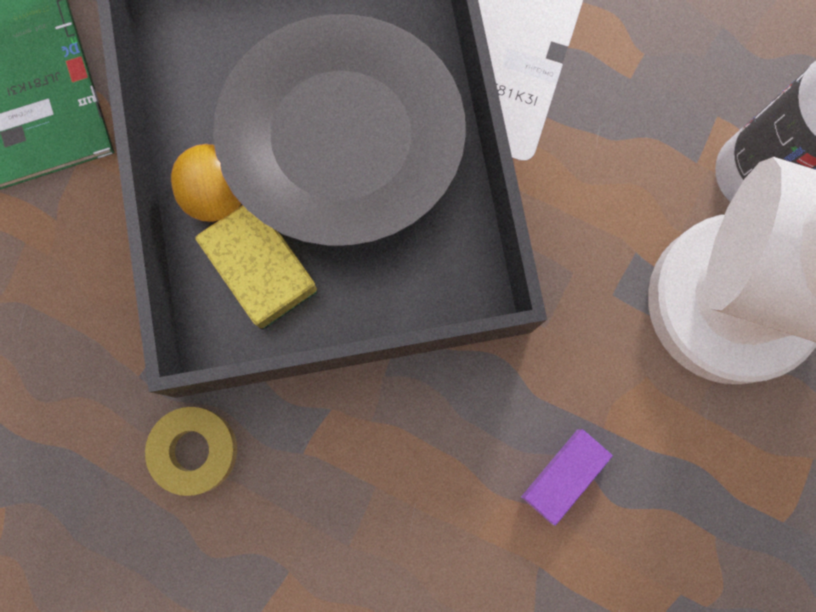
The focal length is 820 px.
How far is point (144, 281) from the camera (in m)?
0.617
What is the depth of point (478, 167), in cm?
71.2
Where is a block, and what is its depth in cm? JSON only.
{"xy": [567, 476], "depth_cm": 65.1}
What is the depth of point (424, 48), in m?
0.674
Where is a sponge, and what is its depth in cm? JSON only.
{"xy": [257, 266], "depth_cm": 66.0}
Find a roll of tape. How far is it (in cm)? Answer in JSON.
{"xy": [167, 444], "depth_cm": 65.3}
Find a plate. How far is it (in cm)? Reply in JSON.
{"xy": [339, 129], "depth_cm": 67.2}
